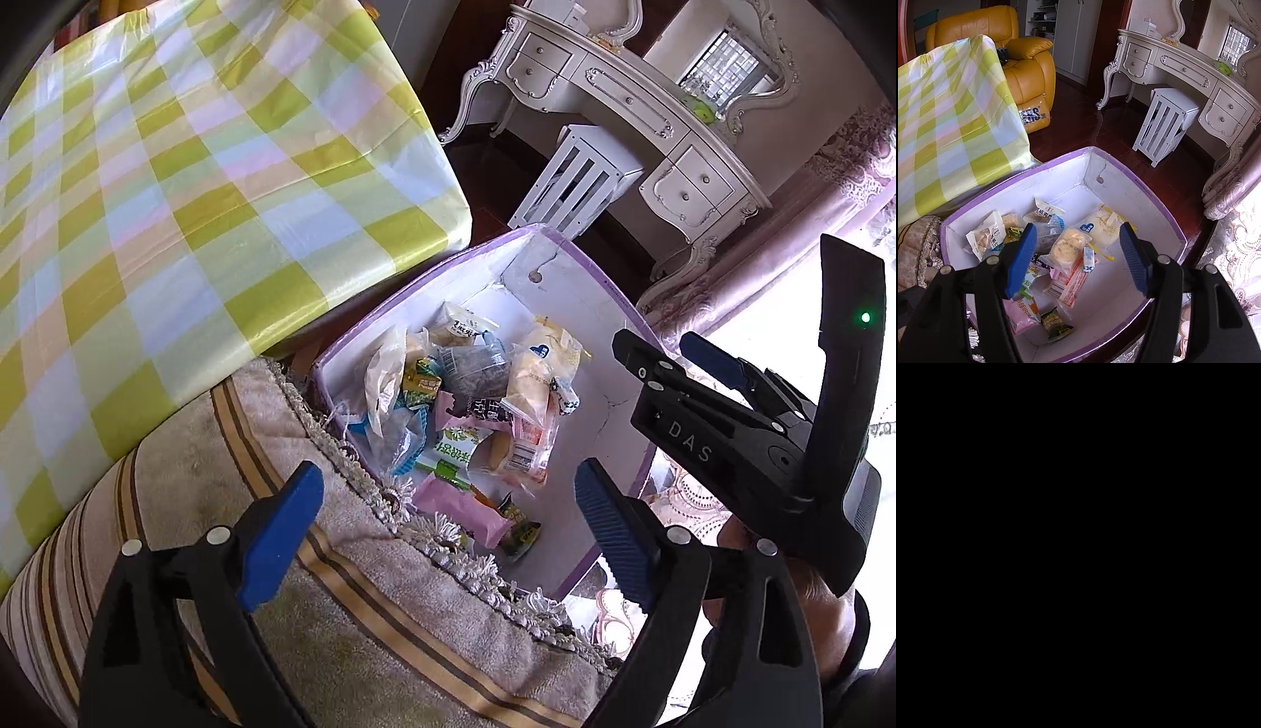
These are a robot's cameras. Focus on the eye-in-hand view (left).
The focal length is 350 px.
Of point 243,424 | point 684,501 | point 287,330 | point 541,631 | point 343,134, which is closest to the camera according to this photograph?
point 541,631

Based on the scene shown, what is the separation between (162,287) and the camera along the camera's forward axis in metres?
0.164

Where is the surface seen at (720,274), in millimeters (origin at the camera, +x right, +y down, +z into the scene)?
(914, -306, 865)

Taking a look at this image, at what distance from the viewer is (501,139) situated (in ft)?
5.261

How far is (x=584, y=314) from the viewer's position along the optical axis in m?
0.404

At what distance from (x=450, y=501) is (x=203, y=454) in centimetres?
22.8

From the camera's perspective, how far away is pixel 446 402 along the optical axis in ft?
1.036

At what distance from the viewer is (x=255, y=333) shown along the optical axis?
0.586ft

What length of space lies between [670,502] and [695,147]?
3.609 ft

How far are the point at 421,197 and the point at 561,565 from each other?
32.9 centimetres

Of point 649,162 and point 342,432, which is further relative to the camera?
point 649,162

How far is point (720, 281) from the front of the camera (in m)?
0.855

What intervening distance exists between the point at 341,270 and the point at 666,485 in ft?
3.307

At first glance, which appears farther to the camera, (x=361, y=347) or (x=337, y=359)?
(x=361, y=347)

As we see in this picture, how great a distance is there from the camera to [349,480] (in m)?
0.151

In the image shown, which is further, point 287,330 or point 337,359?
point 337,359

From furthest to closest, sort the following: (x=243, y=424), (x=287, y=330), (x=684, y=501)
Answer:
(x=684, y=501), (x=287, y=330), (x=243, y=424)

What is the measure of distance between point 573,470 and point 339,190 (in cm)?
37.9

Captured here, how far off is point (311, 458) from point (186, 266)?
0.158 meters

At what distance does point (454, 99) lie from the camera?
1.254m

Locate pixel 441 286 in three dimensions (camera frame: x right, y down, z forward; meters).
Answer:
(-0.007, -0.071, 0.312)

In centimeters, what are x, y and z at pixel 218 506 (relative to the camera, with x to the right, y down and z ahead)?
(-8.8, 5.4, 10.3)

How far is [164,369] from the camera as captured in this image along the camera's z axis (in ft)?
0.487
